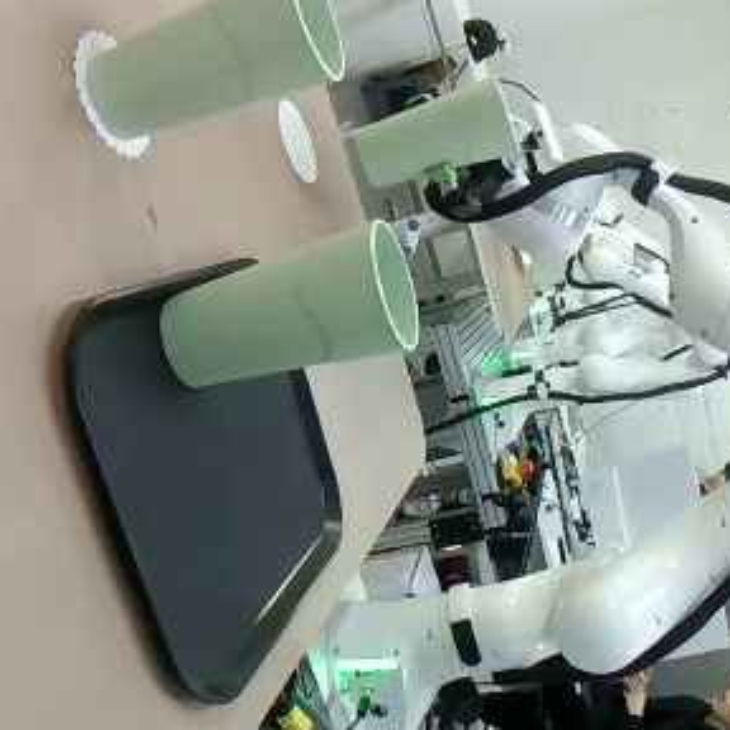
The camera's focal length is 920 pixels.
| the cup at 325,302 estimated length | 17.1 cm |
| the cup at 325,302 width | 7.0 cm |
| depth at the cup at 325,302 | 55.2 cm |
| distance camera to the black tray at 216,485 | 63.3 cm |
